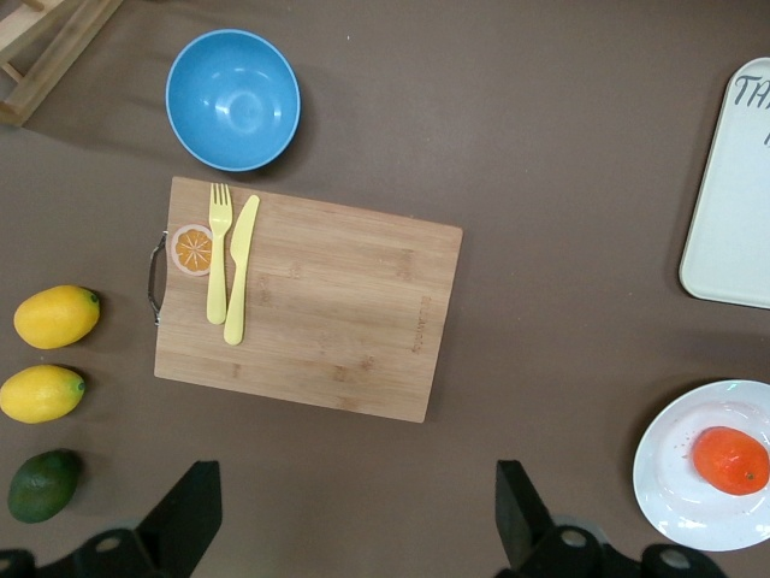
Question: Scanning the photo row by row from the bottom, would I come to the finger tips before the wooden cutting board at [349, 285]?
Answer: Yes.

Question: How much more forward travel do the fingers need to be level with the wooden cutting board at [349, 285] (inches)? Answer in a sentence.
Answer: Looking down the gripper's axis, the fingertips are behind the wooden cutting board by 14.8 inches.

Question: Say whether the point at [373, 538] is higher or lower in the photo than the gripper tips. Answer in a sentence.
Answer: The point at [373, 538] is lower in the photo.

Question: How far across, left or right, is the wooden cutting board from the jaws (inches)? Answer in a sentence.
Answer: Measured sideways from the fingers, the position of the wooden cutting board is 1.4 inches to the left.

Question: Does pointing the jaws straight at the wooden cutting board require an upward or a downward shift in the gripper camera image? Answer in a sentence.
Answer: To be aimed dead at the wooden cutting board, I should move in my camera view up.

